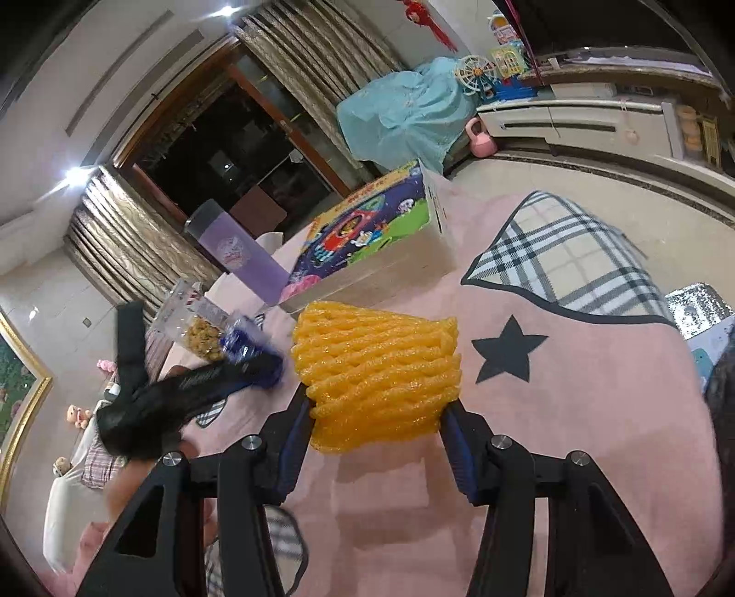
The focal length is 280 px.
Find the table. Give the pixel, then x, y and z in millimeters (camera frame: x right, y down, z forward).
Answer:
(597,413), at (102, 45, 93)

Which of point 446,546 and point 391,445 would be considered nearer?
point 446,546

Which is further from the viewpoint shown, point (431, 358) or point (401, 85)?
point (401, 85)

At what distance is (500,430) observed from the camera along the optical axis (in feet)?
0.400

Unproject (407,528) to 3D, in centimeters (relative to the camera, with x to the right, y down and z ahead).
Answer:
(1.7, 10.9, 11.4)

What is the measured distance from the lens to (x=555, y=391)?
0.376 feet

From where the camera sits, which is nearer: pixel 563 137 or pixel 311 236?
pixel 311 236

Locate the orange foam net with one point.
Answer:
[377,368]

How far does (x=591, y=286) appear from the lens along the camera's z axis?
13.0 cm

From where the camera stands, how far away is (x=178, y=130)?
6.932 ft

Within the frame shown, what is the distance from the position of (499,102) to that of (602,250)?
5.294 ft

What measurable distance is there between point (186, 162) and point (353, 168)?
2.068 meters

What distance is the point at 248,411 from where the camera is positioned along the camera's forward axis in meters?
0.277

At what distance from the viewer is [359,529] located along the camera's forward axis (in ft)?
0.416

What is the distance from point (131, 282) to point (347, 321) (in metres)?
3.072

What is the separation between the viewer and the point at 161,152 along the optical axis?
2167mm

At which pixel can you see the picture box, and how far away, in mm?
(368, 248), 240 mm

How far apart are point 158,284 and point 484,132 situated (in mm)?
3009

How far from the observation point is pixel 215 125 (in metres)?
2.323

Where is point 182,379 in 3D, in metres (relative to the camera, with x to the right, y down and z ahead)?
(-0.139, 0.047, 0.168)
